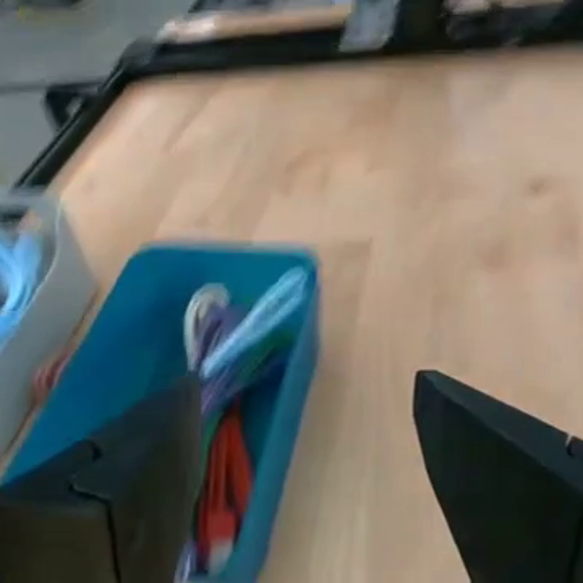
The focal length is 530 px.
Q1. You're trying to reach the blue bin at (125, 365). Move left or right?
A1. left

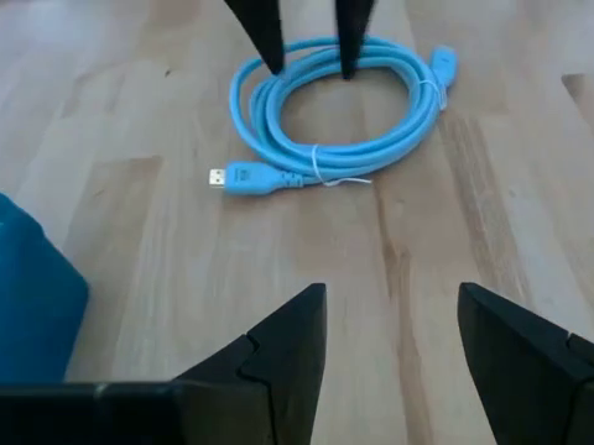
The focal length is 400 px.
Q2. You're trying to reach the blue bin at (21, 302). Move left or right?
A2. left

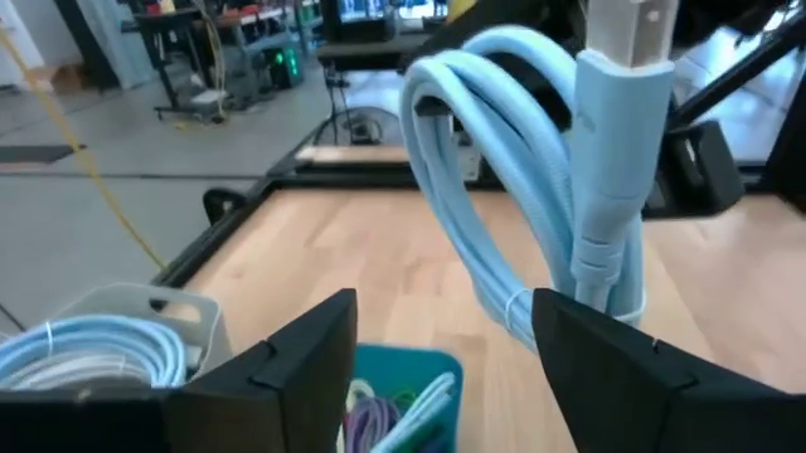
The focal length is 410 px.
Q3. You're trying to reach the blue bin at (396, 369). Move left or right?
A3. left

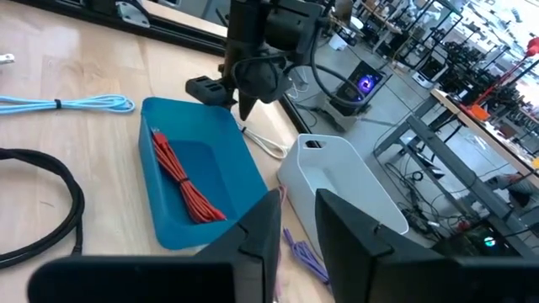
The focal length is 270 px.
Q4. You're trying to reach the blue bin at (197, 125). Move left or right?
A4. left

